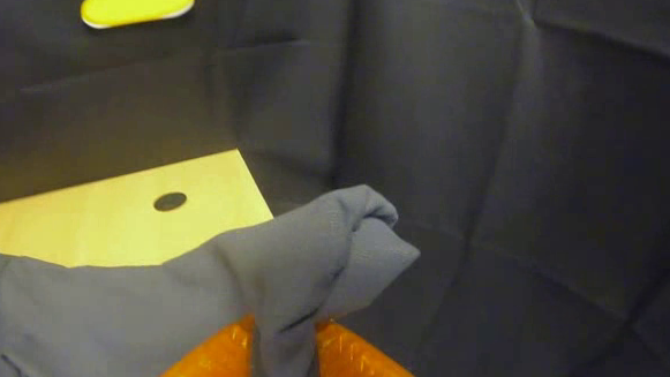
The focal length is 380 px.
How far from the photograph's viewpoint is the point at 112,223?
0.45 m

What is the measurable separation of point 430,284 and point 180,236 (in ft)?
1.40

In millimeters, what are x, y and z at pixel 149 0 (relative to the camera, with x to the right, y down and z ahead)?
(-256, -304, 414)

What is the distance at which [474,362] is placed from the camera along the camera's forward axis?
0.58 m

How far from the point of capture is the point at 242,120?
0.63 m

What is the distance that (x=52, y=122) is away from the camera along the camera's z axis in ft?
1.48

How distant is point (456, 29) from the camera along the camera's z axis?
0.45 m

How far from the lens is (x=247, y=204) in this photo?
1.654 feet

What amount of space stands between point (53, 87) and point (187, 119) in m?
0.24

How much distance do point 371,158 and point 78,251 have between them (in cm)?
48.8

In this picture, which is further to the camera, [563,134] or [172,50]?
[172,50]

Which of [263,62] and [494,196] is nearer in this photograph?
[494,196]

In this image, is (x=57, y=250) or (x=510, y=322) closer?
(x=57, y=250)

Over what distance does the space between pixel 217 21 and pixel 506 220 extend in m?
0.55

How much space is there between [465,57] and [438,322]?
506 mm

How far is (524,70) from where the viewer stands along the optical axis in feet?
1.33

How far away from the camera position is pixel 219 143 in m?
0.64

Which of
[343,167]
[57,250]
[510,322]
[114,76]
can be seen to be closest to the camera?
[57,250]

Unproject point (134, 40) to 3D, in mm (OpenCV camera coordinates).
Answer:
(-289, -245, 443)

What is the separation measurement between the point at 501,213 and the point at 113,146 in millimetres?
624

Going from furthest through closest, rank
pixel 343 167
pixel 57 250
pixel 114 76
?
pixel 343 167 > pixel 114 76 > pixel 57 250

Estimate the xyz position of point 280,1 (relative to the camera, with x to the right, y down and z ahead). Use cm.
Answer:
(-7.7, -33.9, 52.0)

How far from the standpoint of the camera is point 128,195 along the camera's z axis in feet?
1.71
